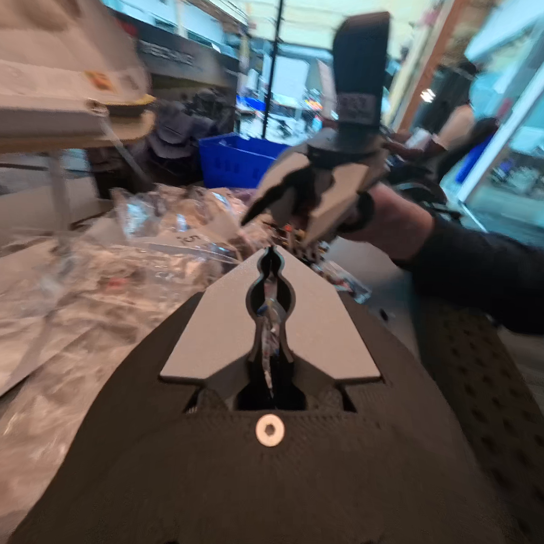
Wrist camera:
Operator: How far does the camera sit from the parts bags located at (x=165, y=212)? Roughly is fine.
Robot: It's roughly 36 cm from the lens.
Operator: Guess how far the white stand located at (x=55, y=182) is from the lens. Roughly is fine.
Robot: Looks like 21 cm.
Operator: Estimate the distance between the camera and the blue bin located at (x=235, y=161). Roughly is fine.
Robot: Maybe 50 cm.
Operator: What's the distance from my viewpoint to the spot at pixel (x=338, y=182)? Roughly is fine.
Robot: Somewhere near 19 cm.
Operator: Roughly how far is the white stand located at (x=55, y=182) from the blue bin located at (x=235, y=161) in the actual scene? Roughly is fine.
Robot: I get 35 cm.
Operator: Checking: how far is the spot at pixel (x=254, y=9) from my camera right now? Roughly is fine.
Robot: 500 cm from the camera.
Operator: Work out how far the table located at (x=379, y=273) is from the parts bags located at (x=165, y=212). Roughly is fine.
Robot: The distance is about 36 cm.
